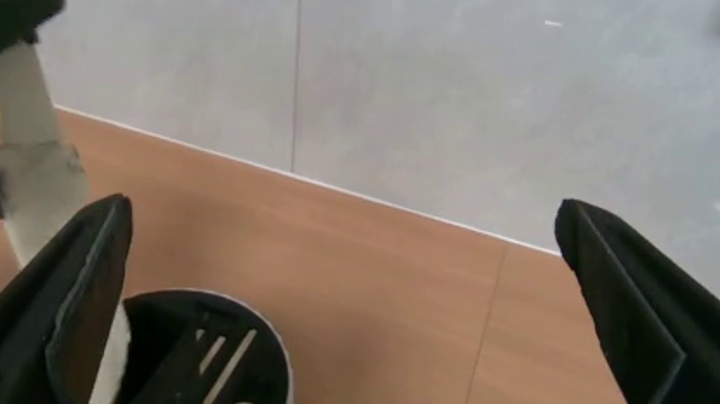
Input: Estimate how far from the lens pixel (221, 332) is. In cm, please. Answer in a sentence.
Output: Its depth is about 32.9 cm.
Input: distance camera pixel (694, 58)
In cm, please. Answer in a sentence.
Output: That's 54.6 cm.
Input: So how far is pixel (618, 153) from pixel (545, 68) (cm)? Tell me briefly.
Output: 11.9 cm
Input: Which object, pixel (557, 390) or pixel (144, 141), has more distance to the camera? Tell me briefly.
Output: Pixel (144, 141), by depth.
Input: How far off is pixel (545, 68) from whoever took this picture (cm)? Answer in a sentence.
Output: It's 59.1 cm away.
